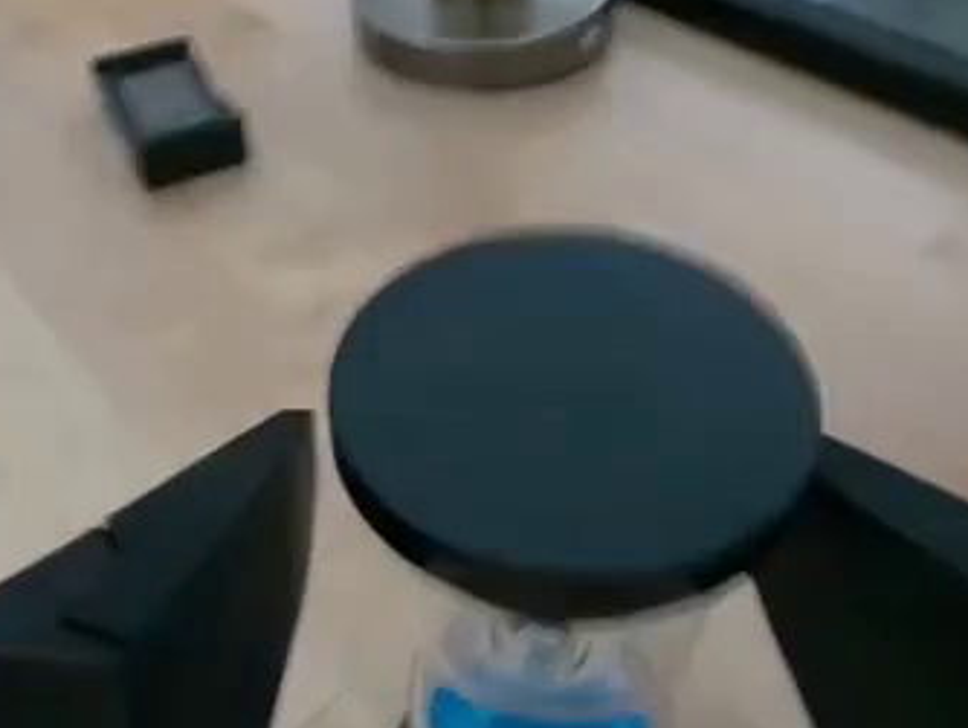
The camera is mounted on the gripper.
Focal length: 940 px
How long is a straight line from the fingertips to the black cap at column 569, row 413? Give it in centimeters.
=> Close to 2.8 centimeters.
